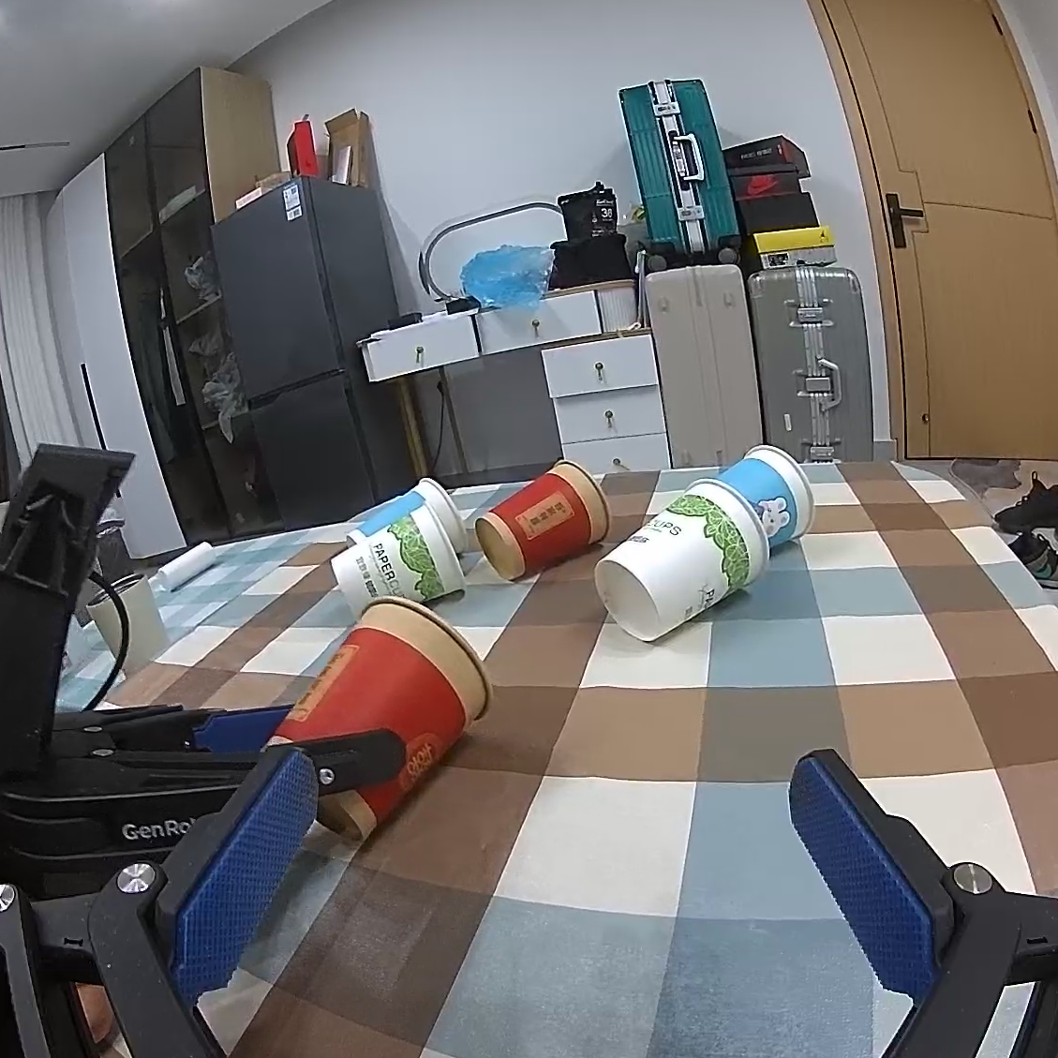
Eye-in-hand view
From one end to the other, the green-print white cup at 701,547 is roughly 0.101 m.
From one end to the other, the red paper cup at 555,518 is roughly 0.100 m.
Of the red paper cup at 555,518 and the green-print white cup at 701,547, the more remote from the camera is the red paper cup.
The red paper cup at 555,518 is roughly 0.061 m across.
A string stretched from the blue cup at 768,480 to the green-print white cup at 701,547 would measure 0.101 m.
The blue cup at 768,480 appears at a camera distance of 0.361 m.
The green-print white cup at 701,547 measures 0.058 m across.
